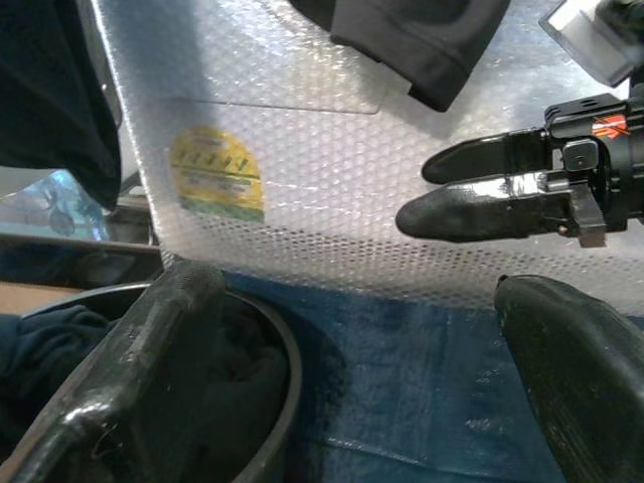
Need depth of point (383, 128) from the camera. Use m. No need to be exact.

Roughly 0.29 m from the viewpoint.

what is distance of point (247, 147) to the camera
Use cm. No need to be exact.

Estimated at 32 cm.

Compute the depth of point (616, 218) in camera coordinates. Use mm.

Estimated at 178 mm.

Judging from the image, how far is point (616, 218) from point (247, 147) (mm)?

~250 mm

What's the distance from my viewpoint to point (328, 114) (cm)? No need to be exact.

The camera is 29 cm from point (328, 114).

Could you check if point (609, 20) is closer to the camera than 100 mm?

No.

